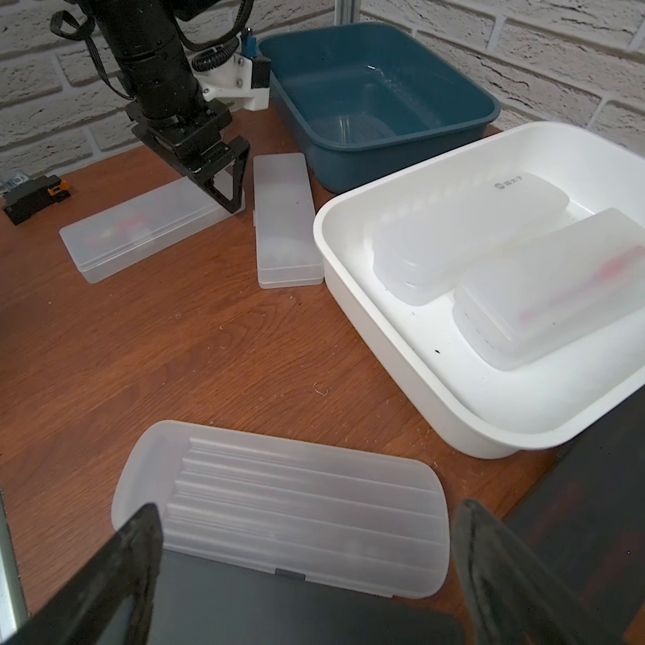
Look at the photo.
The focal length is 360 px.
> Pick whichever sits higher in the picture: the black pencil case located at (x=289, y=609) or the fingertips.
The fingertips.
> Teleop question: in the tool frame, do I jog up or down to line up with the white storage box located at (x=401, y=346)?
Down.
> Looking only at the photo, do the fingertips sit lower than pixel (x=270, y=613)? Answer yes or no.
No.
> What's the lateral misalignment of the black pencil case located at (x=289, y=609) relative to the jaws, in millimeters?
Left by 13 mm.
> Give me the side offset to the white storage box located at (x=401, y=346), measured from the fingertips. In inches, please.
Right by 2.3 in.
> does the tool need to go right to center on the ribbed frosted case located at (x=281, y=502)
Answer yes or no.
No.
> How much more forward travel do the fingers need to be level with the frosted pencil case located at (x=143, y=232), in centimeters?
About 32.6 cm.
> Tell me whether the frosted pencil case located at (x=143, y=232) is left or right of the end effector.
Left.
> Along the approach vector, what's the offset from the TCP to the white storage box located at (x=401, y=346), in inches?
About 5.8 in.
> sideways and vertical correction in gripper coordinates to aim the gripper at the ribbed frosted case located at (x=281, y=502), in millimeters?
Left by 21 mm / down by 120 mm.
